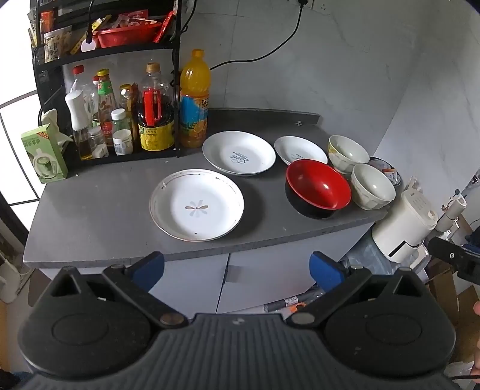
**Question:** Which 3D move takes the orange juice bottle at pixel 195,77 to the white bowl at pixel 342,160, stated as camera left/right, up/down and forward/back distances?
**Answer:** right 0.419 metres, down 0.180 metres, forward 0.130 metres

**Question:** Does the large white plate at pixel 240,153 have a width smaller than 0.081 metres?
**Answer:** no

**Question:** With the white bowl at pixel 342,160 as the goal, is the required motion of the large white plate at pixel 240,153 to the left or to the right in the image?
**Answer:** right

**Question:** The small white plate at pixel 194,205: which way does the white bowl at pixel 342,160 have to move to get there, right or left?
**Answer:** left

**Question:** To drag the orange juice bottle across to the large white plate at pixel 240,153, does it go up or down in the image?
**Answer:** down

